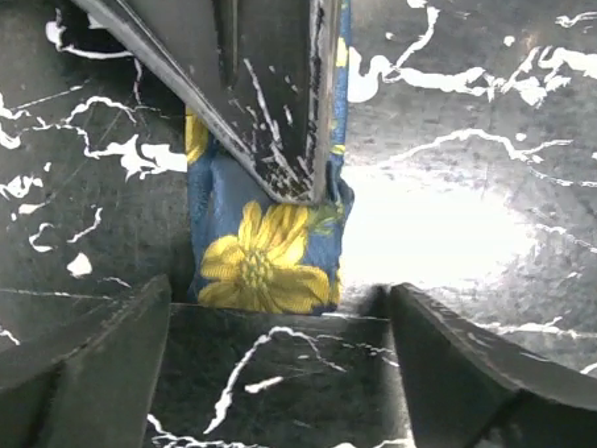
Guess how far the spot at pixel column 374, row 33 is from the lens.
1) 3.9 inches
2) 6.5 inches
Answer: 2)
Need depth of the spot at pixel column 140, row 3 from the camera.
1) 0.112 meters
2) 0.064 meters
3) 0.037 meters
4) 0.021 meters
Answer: 1)
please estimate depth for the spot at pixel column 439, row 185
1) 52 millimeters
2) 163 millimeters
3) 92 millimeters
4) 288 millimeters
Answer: 2)
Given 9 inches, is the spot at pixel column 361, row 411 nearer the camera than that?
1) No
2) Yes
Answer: 2)
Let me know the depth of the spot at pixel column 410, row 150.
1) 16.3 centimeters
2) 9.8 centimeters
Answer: 1)
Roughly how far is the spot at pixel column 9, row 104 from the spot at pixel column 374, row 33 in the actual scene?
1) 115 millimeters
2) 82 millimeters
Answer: 1)
